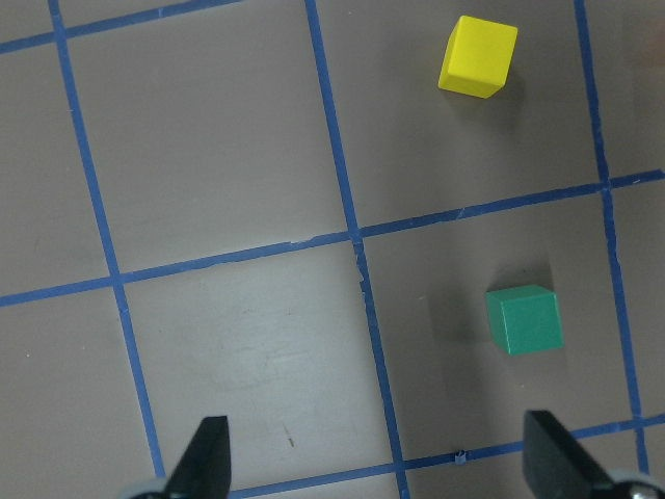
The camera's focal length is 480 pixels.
Question: How wide does the green cube near [524, 319] measure?
Answer: about 2.4 in

Question: Checking: how far is the yellow cube near [477, 58] from my camera right now?
Answer: about 15.7 in

